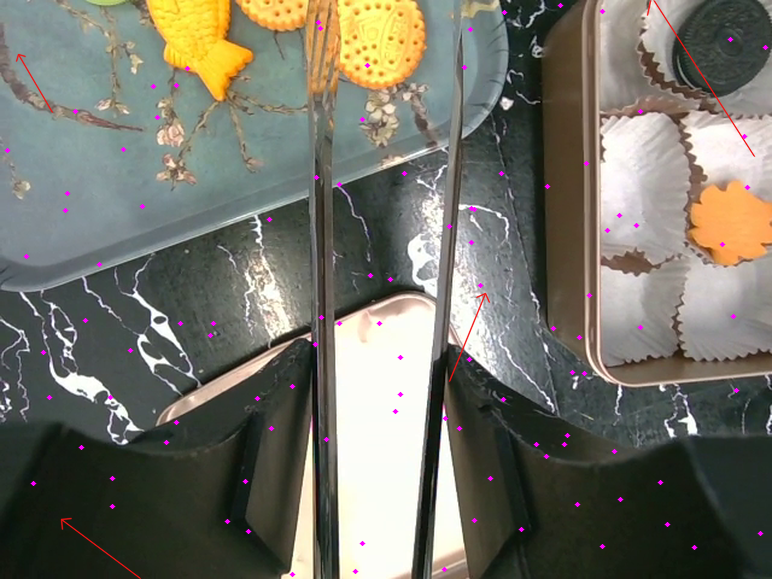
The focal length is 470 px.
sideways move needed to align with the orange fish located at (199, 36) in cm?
8.7 centimetres to the left
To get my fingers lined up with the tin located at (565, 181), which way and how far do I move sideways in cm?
8.7 centimetres to the right
